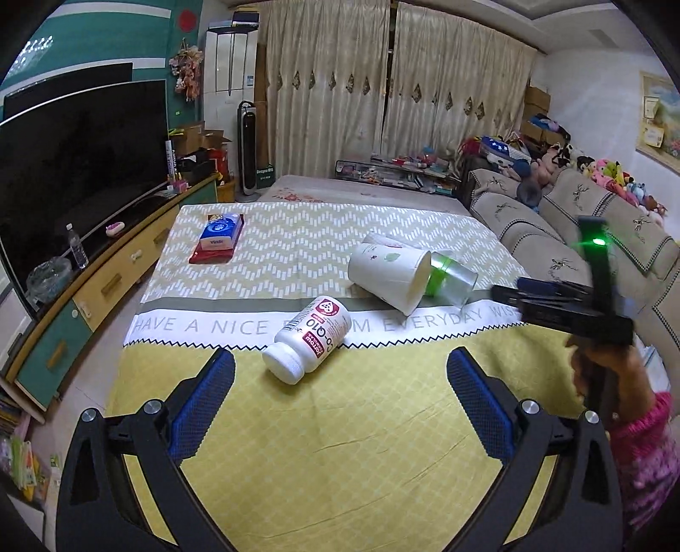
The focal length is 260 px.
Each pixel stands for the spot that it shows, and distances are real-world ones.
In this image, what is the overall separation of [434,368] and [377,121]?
111.86 inches

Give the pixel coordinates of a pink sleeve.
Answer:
(643, 447)

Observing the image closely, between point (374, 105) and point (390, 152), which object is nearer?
point (374, 105)

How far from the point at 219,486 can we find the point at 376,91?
2988mm

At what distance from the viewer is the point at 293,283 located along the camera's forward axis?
0.329m

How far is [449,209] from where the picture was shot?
206.7 centimetres

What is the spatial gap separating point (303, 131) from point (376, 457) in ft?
9.427

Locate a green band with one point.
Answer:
(437, 277)

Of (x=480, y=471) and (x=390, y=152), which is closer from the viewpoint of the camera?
(x=480, y=471)

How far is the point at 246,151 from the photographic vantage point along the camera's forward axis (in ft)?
6.848

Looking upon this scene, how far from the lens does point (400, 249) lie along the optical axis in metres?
0.299

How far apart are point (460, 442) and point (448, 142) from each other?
116.51 inches

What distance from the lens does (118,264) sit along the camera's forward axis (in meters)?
1.022

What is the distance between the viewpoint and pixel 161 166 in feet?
4.775

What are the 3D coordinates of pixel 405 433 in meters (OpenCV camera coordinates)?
(0.058, 0.131, 0.190)

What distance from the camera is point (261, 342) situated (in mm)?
254

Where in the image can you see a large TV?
(77, 149)

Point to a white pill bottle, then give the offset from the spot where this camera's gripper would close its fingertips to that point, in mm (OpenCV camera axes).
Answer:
[308, 340], offset (-24, 15, 82)

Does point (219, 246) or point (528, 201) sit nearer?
point (219, 246)

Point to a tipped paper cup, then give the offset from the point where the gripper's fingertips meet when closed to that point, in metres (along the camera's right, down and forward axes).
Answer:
(387, 272), offset (0.055, -0.043, 0.152)

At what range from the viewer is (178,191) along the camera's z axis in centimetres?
147.4

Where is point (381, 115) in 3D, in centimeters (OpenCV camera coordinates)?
(46.8, -175.6, 236.6)

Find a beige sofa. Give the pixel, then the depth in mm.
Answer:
(531, 212), 1514 mm
